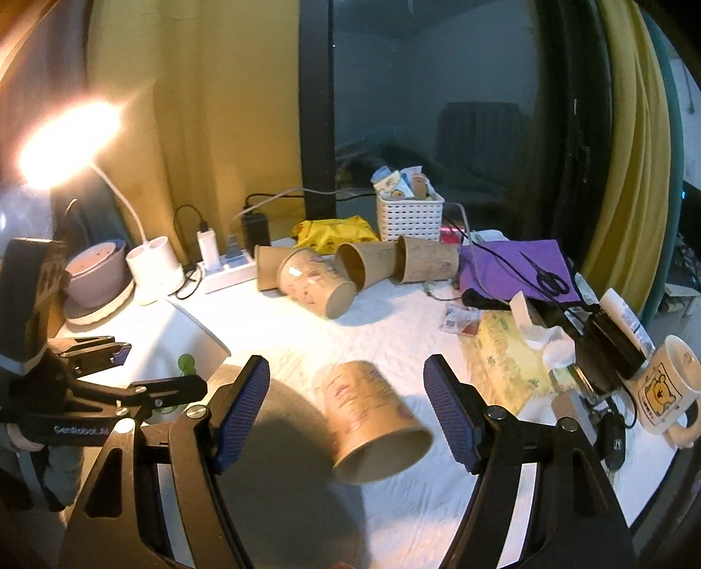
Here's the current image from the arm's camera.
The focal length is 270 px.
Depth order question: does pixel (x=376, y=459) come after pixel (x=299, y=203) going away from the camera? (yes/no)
no
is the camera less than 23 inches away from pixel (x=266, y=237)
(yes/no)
yes
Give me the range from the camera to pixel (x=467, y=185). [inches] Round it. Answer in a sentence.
That's 27 inches.
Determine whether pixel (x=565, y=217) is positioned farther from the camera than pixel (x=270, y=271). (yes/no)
yes
